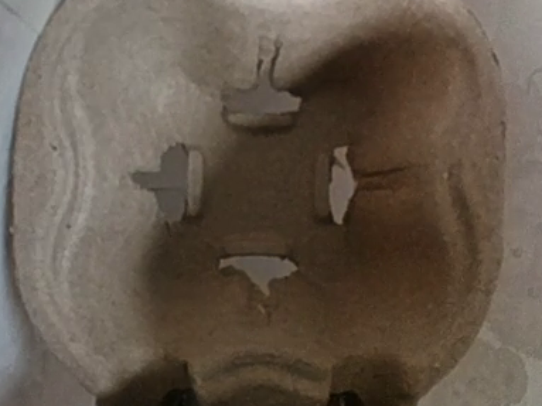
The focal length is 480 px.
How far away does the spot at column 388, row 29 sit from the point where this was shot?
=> 0.099 m
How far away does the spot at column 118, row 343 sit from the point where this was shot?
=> 0.095 m
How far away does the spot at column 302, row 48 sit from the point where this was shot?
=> 0.106 m
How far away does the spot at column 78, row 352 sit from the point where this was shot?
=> 0.088 m
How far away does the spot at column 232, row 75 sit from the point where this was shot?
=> 0.115 m
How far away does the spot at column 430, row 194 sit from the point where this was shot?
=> 0.098 m
